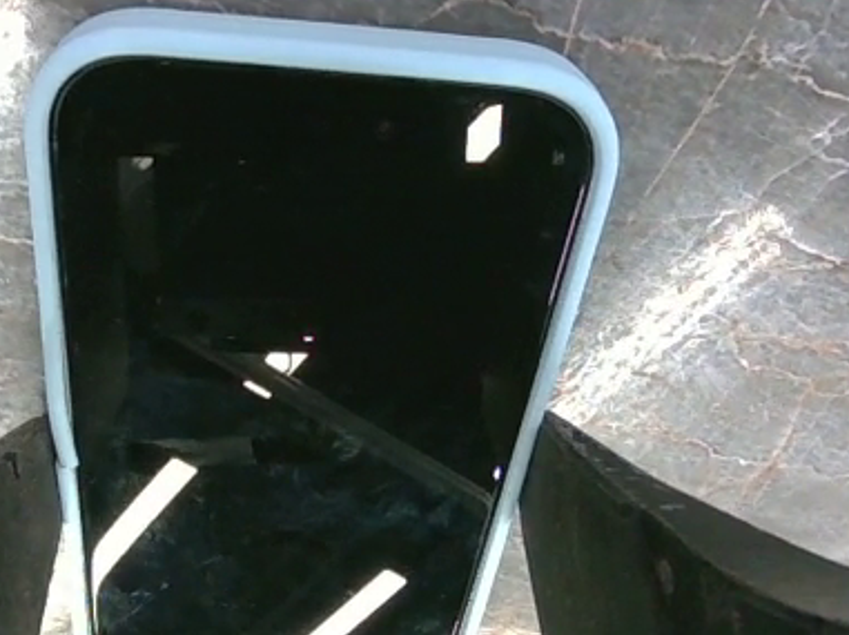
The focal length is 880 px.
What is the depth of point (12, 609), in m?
0.117
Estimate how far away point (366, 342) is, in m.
0.129
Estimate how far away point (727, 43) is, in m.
0.113
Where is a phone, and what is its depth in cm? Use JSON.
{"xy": [317, 235], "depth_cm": 12.0}
